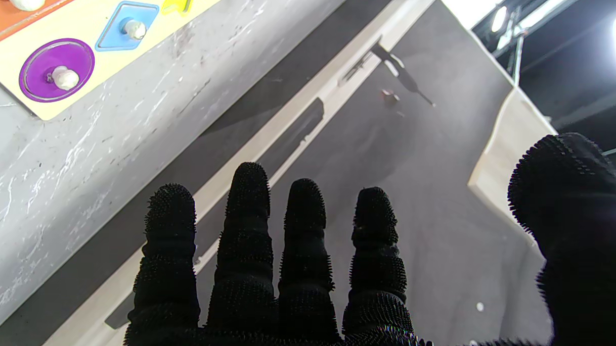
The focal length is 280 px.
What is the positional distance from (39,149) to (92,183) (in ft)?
0.378

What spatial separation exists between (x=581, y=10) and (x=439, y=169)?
399.7cm

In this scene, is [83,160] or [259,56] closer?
[83,160]

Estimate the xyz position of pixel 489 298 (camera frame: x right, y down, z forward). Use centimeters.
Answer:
(47.8, 33.1, 73.7)

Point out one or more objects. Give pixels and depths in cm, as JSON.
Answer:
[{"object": "purple circle", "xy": [56, 70], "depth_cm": 17.0}]

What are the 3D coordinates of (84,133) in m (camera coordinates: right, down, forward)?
(-0.205, -0.036, 0.245)

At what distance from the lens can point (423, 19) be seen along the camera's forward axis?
91.8cm

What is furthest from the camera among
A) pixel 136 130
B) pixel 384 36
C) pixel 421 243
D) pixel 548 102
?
pixel 548 102

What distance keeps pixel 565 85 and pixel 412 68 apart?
12.179 ft

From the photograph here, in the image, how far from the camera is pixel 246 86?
0.574 metres

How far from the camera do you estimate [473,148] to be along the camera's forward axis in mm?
861

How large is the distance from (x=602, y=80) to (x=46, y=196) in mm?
4429

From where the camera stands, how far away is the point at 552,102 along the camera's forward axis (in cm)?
340.5

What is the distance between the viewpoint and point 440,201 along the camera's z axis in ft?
2.472

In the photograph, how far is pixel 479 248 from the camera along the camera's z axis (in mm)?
767

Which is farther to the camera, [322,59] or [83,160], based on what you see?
[322,59]

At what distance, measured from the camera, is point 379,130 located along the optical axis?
2.385ft

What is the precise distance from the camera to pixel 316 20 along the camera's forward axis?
0.690 m
